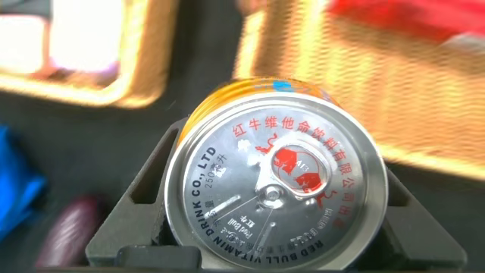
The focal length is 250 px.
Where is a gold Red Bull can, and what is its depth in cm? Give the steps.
Location: (276, 178)
Edges: (167, 174), (385, 174)
Span in the image = 385 − 167 = 218 px
True span ≈ 7.1 cm
Depth = focal length × true span / span in the image = 250 × 7.1 / 218 = 8.1 cm
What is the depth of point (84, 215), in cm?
24.5
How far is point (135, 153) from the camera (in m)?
0.272
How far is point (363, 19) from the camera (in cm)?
23.0
